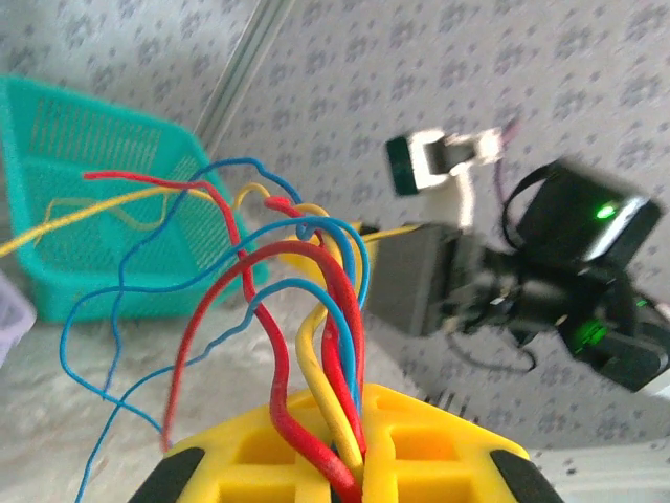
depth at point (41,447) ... 34 cm.
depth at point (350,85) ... 76 cm.
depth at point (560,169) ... 26 cm.
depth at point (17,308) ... 33 cm.
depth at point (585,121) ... 60 cm.
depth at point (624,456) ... 40 cm.
